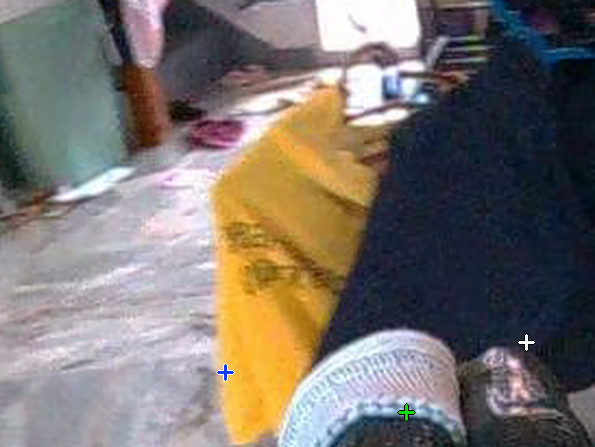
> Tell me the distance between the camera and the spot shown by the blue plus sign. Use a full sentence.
In this image, the depth of the spot shown by the blue plus sign is roughly 82.3 centimeters.
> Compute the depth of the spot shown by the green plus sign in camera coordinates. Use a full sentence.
From the viewpoint of this photo, the spot shown by the green plus sign is 7.4 centimeters away.
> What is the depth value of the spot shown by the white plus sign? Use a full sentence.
The spot shown by the white plus sign has a depth from the camera of 80.8 centimeters.
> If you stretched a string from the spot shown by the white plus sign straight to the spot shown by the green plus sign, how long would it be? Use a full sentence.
The distance of the spot shown by the white plus sign from the spot shown by the green plus sign is about 76.9 centimeters.
